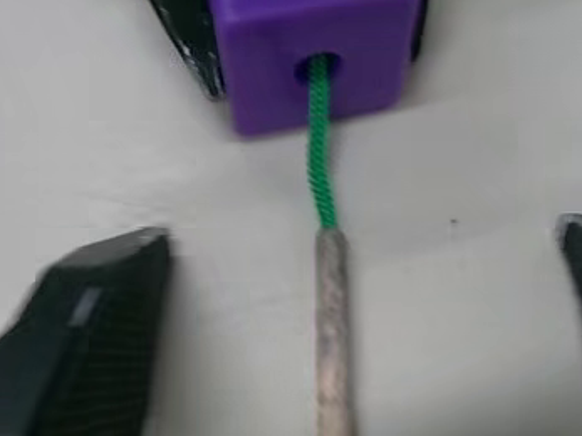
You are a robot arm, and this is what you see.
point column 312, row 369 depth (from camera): 3.8 inches
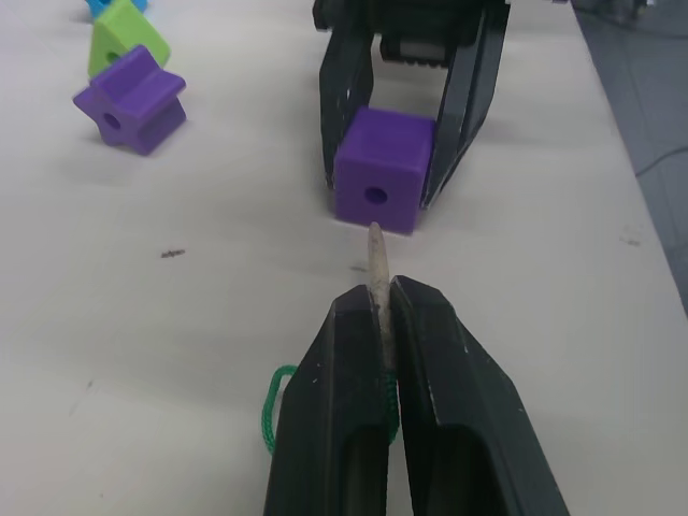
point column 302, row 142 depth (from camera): 6.9 inches
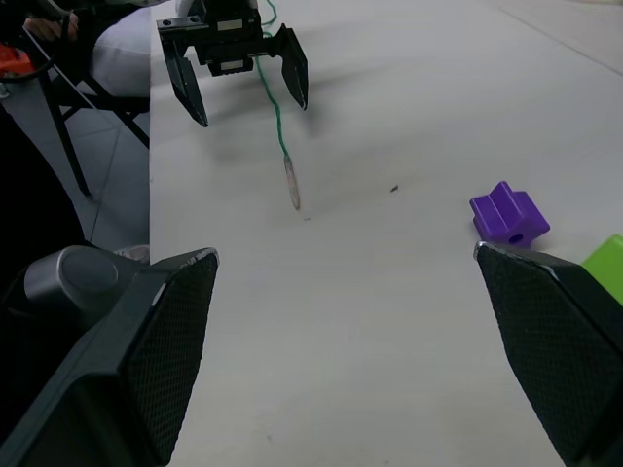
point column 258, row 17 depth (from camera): 11.5 inches
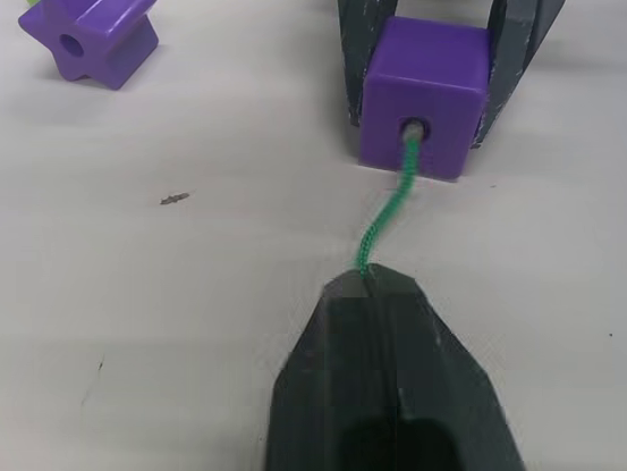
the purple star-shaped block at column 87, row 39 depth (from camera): 5.3 inches
